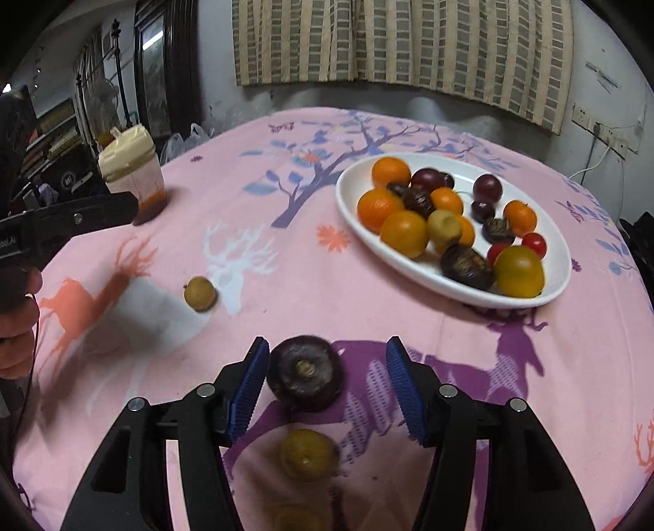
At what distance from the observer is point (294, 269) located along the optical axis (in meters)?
0.20

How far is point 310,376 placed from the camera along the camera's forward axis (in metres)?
0.12

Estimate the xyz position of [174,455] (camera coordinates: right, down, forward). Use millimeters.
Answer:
(-92, 105, 100)

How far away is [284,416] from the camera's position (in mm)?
125

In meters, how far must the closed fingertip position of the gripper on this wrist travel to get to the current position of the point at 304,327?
0.04

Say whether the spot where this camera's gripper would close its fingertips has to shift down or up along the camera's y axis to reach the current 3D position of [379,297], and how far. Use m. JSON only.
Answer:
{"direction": "up", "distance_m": 0.023}

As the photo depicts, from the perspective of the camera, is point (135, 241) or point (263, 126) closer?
point (135, 241)

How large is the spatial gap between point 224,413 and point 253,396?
0.02m

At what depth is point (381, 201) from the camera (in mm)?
197

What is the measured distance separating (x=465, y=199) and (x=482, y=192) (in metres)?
0.03

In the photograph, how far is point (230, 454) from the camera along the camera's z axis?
0.352 feet

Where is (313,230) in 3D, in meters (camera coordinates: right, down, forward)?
(-0.014, -0.044, 0.229)

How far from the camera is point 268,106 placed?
3.406 ft

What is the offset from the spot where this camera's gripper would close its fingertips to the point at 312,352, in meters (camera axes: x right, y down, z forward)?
(-0.010, 0.004, 0.002)

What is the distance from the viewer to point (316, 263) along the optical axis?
0.20 m

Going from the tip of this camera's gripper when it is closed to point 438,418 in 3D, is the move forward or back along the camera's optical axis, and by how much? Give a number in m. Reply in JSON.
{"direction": "back", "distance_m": 0.063}

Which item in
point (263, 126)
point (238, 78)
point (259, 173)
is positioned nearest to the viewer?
point (259, 173)

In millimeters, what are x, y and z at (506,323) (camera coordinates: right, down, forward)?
(135, 34, 155)

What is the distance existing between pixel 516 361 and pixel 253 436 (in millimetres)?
177

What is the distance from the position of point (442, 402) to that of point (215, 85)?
1.67 meters

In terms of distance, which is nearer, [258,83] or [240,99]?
[258,83]

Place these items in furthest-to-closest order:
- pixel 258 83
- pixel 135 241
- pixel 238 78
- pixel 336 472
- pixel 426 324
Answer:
pixel 258 83 > pixel 238 78 > pixel 135 241 > pixel 426 324 > pixel 336 472

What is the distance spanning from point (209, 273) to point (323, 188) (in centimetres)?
16.3

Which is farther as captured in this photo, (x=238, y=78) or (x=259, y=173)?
(x=238, y=78)

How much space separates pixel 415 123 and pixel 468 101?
479 millimetres

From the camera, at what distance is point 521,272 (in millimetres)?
131

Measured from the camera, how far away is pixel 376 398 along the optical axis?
0.13 m
